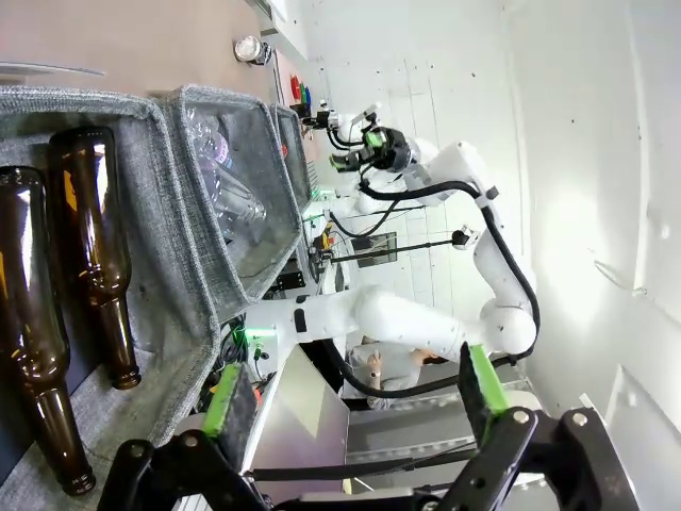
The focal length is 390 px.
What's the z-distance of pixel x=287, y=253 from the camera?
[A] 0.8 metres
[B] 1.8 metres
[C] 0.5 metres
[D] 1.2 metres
C
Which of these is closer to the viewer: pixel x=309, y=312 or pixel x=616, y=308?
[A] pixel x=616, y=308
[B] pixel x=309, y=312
B
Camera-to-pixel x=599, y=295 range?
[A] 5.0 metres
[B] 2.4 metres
B
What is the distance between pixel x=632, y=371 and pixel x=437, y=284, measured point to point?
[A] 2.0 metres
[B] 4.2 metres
A
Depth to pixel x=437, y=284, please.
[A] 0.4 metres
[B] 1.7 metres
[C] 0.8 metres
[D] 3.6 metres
D
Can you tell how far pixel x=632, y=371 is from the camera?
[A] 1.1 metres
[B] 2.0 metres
B
